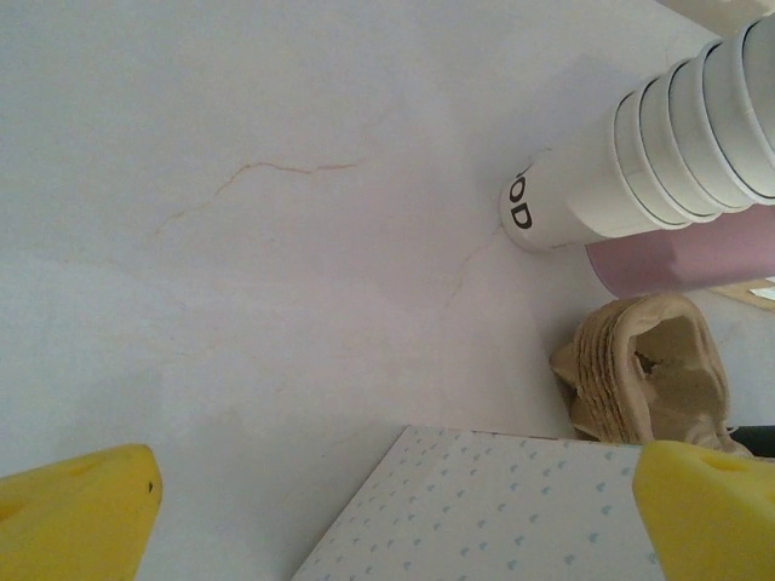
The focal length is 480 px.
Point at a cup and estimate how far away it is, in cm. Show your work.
Position in the image: (660, 145)
Endpoints: (659, 79), (696, 222)
Size in the image = √((696 − 659)² + (222 − 79)²) = 148 px
Real size ≈ 7.9 cm
Distance = focal length × real size ÷ size in the image = 480 × 7.9 ÷ 148 = 25.6 cm
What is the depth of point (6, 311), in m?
0.21
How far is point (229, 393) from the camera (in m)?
0.25
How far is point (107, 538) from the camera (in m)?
0.08
